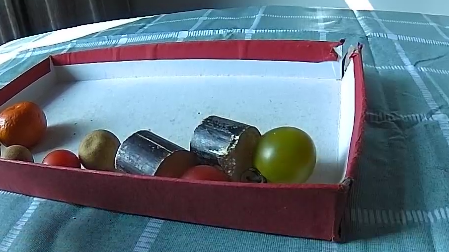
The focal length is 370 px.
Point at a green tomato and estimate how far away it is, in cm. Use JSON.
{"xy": [285, 157], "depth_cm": 18.6}
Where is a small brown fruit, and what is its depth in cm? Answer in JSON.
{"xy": [98, 148], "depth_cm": 22.2}
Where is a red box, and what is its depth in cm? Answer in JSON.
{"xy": [161, 88], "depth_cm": 33.0}
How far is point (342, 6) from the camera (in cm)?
95.9
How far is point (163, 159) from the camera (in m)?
0.186
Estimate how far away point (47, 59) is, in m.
0.373
